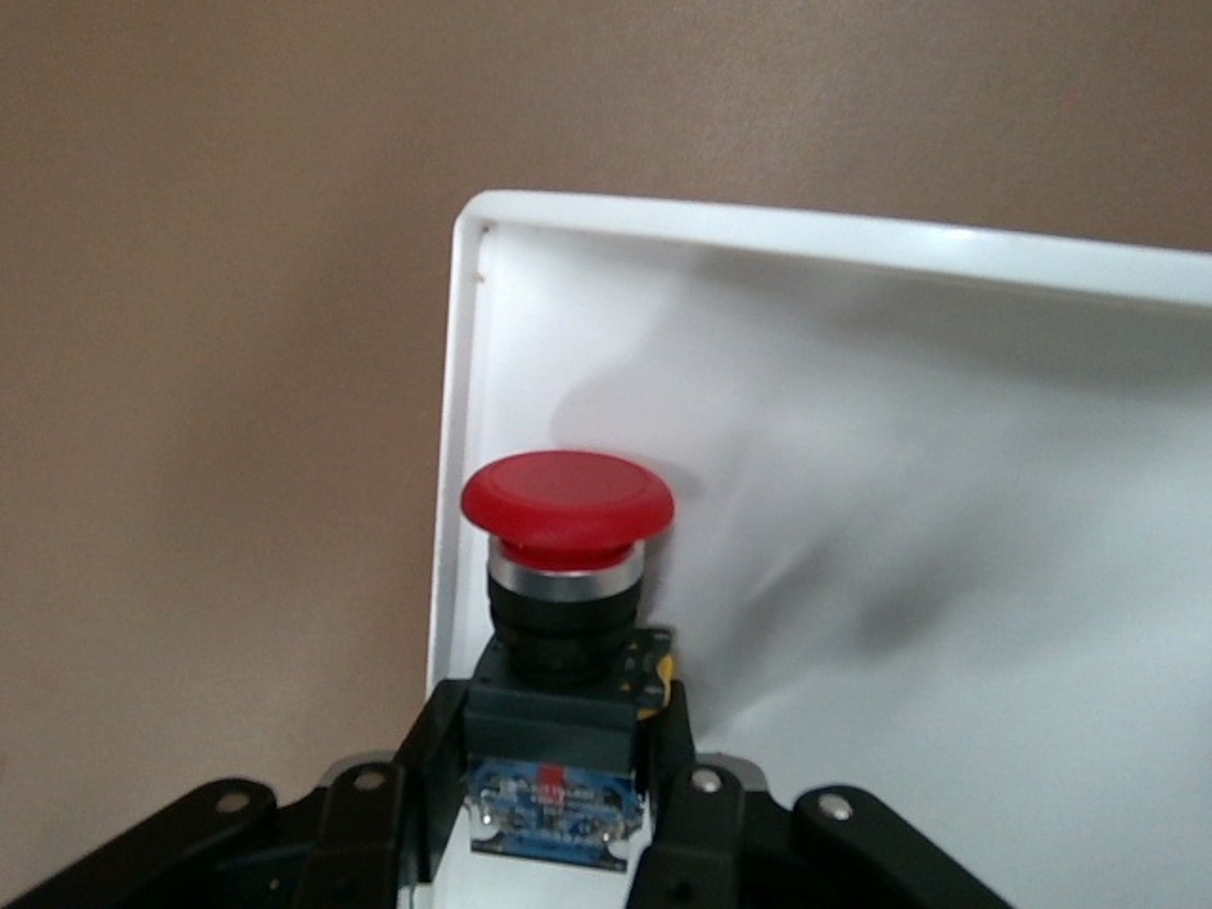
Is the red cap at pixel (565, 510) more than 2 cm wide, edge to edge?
Yep

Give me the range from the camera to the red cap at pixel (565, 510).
That's 5.1 in.

